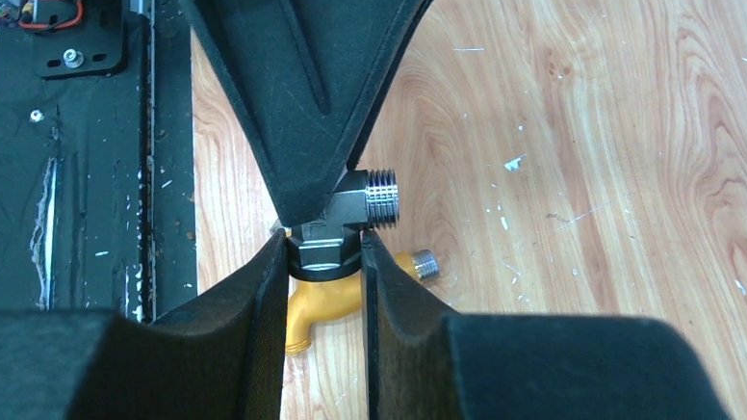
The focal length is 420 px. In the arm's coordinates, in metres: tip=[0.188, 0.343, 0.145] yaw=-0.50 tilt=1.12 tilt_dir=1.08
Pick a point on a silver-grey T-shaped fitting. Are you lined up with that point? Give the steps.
Silver-grey T-shaped fitting: pixel (362, 208)
Going straight down, the gripper lands at: (329, 241)
Offset right in the picture ≈ 0.011 m
Offset up in the picture ≈ 0.007 m
Picture right, in the arm's axes = (cos(yaw), sin(yaw)) = (cos(-0.50), sin(-0.50)) = (0.878, -0.479)
Picture up, in the arm's axes = (-sin(yaw), cos(yaw)) = (0.479, 0.878)
Move = offset right × picture right + offset up × picture up = 0.011 × (0.878, -0.479) + 0.007 × (0.479, 0.878) = (0.013, 0.001) m
Target = tip + move = (0.188, 0.343) + (0.013, 0.001) = (0.201, 0.344) m
Distance to move = √(0.013² + 0.001²) = 0.013 m
Lined up (within 0.02 m)? 0.013 < 0.02, so yes
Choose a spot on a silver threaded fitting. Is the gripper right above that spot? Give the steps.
Silver threaded fitting: pixel (381, 184)
Going straight down, the gripper lands at: (329, 241)
Offset right in the picture ≈ 0.017 m
Offset up in the picture ≈ 0.014 m
Picture right, in the arm's axes = (cos(yaw), sin(yaw)) = (cos(-0.50), sin(-0.50)) = (0.878, -0.479)
Picture up, in the arm's axes = (-sin(yaw), cos(yaw)) = (0.479, 0.878)
Move = offset right × picture right + offset up × picture up = 0.017 × (0.878, -0.479) + 0.014 × (0.479, 0.878) = (0.022, 0.004) m
Target = tip + move = (0.188, 0.343) + (0.022, 0.004) = (0.210, 0.347) m
Distance to move = √(0.022² + 0.004²) = 0.022 m
Lined up (within 0.02 m)? 0.022 ≥ 0.02, so no
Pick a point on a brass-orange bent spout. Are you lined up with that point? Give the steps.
Brass-orange bent spout: pixel (324, 301)
Going straight down, the gripper lands at: (329, 241)
Offset right in the picture ≈ -0.009 m
Offset up in the picture ≈ -0.022 m
Picture right, in the arm's axes = (cos(yaw), sin(yaw)) = (cos(-0.50), sin(-0.50)) = (0.878, -0.479)
Picture up, in the arm's axes = (-sin(yaw), cos(yaw)) = (0.479, 0.878)
Move = offset right × picture right + offset up × picture up = -0.009 × (0.878, -0.479) + (-0.022) × (0.479, 0.878) = (-0.018, -0.015) m
Target = tip + move = (0.188, 0.343) + (-0.018, -0.015) = (0.170, 0.328) m
Distance to move = √((-0.018)² + (-0.015)²) = 0.023 m
Lined up (within 0.02 m)? 0.023 ≥ 0.02, so no
